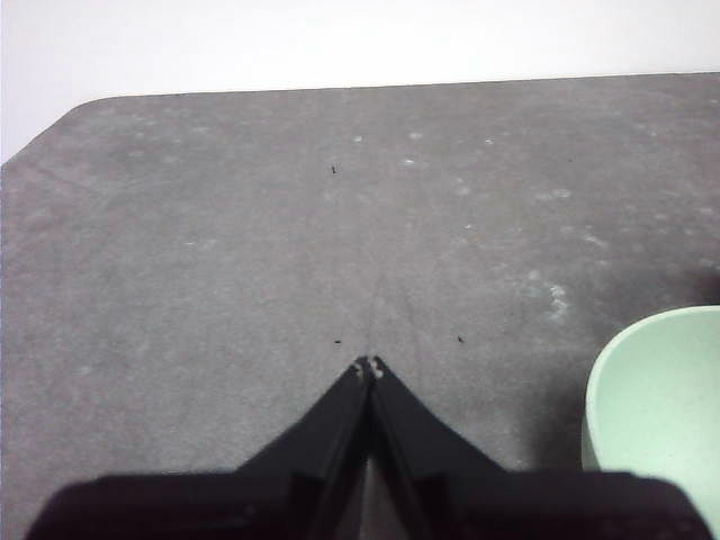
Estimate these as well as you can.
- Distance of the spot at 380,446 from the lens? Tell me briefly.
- 4.0 in or so.
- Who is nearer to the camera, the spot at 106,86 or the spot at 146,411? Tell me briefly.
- Going with the spot at 146,411.
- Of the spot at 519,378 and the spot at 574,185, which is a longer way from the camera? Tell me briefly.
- the spot at 574,185
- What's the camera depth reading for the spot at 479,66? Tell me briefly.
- Close to 28.7 in.
